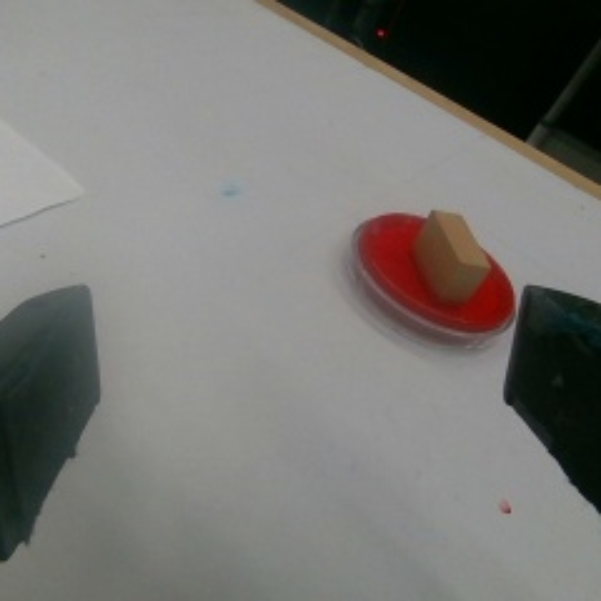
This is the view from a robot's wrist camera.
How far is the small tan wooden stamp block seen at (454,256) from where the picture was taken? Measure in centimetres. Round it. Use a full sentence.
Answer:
The z-distance from the camera to the small tan wooden stamp block seen at (454,256) is 22 cm.
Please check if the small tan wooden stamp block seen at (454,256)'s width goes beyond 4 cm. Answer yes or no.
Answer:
no
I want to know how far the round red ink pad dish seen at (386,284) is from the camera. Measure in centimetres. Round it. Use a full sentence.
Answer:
The round red ink pad dish seen at (386,284) lies at roughly 23 cm from the camera.
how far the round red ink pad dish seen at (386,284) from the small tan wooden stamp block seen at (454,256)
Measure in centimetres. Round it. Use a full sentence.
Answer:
From the round red ink pad dish seen at (386,284) to the small tan wooden stamp block seen at (454,256) it is 3 cm.
